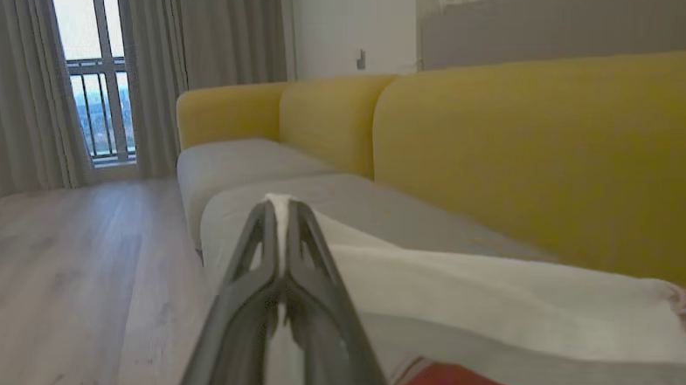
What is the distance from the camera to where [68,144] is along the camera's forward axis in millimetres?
2889

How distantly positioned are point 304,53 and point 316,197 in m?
2.099

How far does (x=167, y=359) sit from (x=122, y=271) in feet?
2.159

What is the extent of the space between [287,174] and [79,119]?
231.7 cm

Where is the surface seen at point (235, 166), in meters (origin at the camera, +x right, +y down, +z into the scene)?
(-0.420, -0.103, 1.635)

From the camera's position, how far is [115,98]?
10.163ft

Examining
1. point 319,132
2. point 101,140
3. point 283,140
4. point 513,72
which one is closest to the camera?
point 513,72

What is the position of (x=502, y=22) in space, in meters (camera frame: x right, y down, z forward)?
(0.471, -0.508, 1.327)

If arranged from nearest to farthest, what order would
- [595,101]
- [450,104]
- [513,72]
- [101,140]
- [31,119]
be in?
[595,101] → [513,72] → [450,104] → [31,119] → [101,140]

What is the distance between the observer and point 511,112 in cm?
93.1

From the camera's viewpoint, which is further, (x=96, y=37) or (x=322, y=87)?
(x=96, y=37)

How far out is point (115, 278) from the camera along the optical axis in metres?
1.498

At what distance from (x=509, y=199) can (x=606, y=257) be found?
226 millimetres

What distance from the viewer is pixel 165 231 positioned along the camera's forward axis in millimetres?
1975

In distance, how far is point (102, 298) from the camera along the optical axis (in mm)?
1355

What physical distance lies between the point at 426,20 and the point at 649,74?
3.523 feet

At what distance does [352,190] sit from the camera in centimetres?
119.8

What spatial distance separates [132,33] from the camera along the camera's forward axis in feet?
9.608

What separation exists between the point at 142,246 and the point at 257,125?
1.033 meters

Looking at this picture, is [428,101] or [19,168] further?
[19,168]

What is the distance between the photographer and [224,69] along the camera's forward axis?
3237 mm

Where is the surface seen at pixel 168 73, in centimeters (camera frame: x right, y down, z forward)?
(-132.4, -90.8, 307.6)

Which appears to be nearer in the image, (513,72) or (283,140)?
(513,72)
